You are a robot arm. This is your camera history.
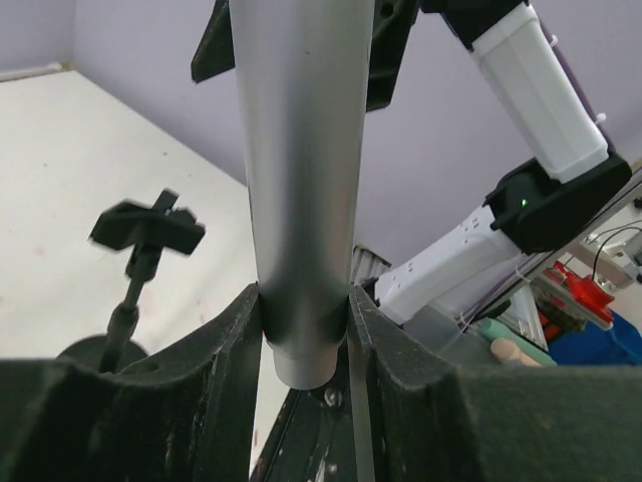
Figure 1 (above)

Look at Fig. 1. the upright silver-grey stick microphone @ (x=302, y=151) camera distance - 93 millimeters
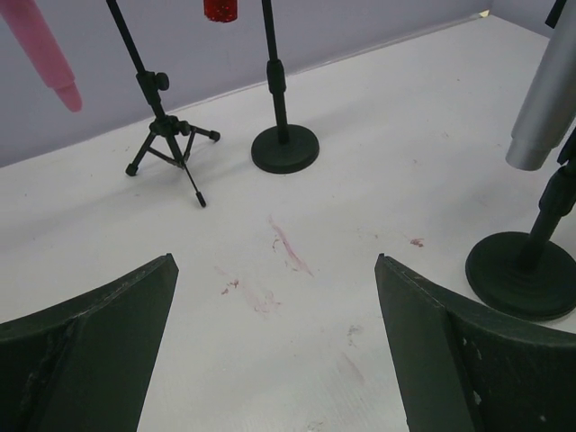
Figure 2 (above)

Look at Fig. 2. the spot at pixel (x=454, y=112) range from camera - 601 millimeters
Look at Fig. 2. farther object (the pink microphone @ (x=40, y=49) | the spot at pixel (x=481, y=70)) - the spot at pixel (x=481, y=70)
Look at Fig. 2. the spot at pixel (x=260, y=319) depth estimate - 391 millimeters
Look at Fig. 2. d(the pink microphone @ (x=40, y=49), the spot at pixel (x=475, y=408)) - 462 millimeters
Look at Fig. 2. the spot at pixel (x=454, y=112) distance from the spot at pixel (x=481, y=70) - 162 millimeters
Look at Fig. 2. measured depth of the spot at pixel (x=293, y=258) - 439 millimeters
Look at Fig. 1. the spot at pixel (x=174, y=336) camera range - 532 millimeters
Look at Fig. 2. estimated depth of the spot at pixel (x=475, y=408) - 71 millimeters
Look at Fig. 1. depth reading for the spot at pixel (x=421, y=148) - 751 millimeters
